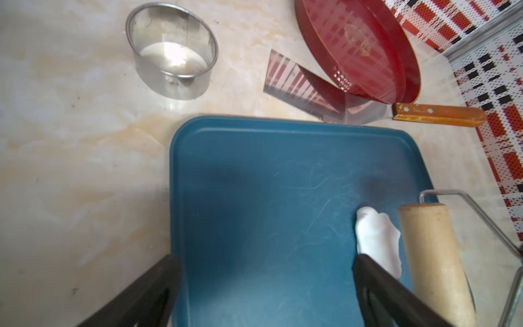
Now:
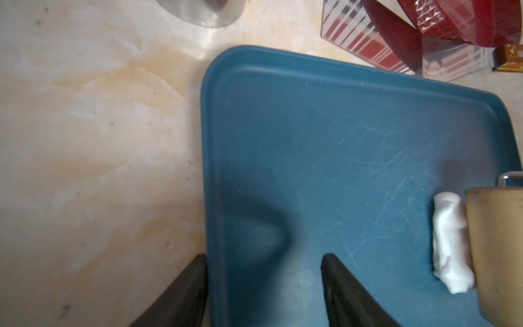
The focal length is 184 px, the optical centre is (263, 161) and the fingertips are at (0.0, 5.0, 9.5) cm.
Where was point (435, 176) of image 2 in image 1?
[358, 195]
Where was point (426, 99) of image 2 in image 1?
[347, 138]
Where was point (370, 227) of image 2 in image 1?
[301, 236]
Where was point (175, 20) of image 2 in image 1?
[160, 97]
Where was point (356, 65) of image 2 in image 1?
[287, 120]
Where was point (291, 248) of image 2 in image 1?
[237, 253]
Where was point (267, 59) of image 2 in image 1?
[219, 122]
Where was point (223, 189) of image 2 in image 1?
[185, 210]
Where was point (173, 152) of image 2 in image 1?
[155, 182]
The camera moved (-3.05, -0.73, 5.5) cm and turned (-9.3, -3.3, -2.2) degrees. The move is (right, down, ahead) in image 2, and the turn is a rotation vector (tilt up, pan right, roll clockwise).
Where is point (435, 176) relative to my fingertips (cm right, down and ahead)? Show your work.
In image 1: (358, 195)
Lens distortion: small
Without the rotation = (358, 195) rotated by (9.3, 3.3, 2.2) degrees = (369, 169)
Disparity in x = 369 - 435 = -66 px
Pixels from centre = 369 - 263 = 106 px
Depth = (focal length * move right - pixels from centre * move ahead) / disparity = (184 * (-3.05) - 106 * 5.5) / (-66) = (-561.2 - 583) / (-66) = -1144.2 / (-66) = 17.3 cm
Right of the camera = (x - centre x) * depth / focal length = (435 - 263) * 17.3 / 184 = 16.2 cm
Down from the camera = (y - centre y) * depth / focal length = (176 - 161) * 17.3 / 184 = 1.4 cm
From the fingertips = (right, down, depth) - fingertips = (16.2, 1.4, 17.3) - (0.0, 5.0, 9.5) = (16.2, -3.6, 7.8) cm
Between the fingers? no
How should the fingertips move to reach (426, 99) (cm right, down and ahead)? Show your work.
In image 1: (347, 138)
Lens distortion: small
Without the rotation = (347, 138) rotated by (9.3, 3.3, 2.2) degrees = (365, 109)
Disparity in x = 365 - 426 = -61 px
Pixels from centre = 365 - 263 = 102 px
Depth = (focal length * move right - pixels from centre * move ahead) / disparity = (184 * (-3.05) - 102 * 5.5) / (-61) = (-561.2 - 561) / (-61) = -1122.2 / (-61) = 18.4 cm
Right of the camera ~ 16.3 cm
Down from the camera ~ -5.9 cm
From the fingertips = (right, down, depth) - fingertips = (16.3, -5.9, 18.4) - (0.0, 5.0, 9.5) = (16.3, -10.9, 8.9) cm
Between the fingers? no
